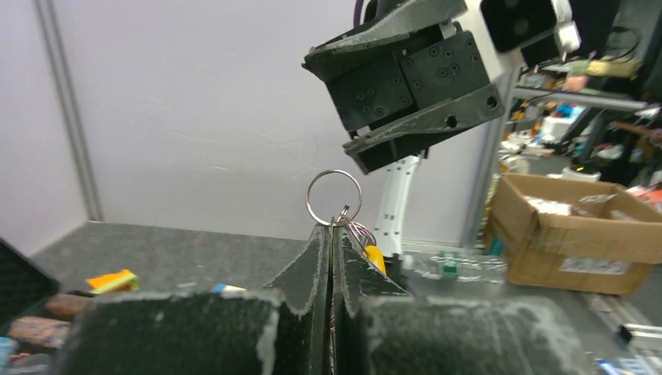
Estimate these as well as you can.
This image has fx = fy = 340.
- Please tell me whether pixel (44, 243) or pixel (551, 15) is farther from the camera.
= pixel (44, 243)
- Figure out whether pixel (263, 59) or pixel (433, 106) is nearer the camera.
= pixel (433, 106)
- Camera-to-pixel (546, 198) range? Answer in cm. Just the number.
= 80.5
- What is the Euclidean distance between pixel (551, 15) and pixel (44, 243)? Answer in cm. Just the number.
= 102.8
